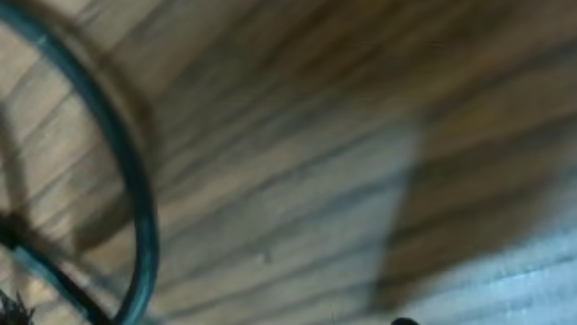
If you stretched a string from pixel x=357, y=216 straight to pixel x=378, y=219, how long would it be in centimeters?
0.3 cm
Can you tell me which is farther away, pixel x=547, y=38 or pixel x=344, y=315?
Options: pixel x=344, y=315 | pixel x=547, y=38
pixel x=344, y=315
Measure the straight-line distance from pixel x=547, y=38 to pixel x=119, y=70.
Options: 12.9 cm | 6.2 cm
6.2 cm
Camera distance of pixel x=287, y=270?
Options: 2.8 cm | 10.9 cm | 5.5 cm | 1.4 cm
10.9 cm
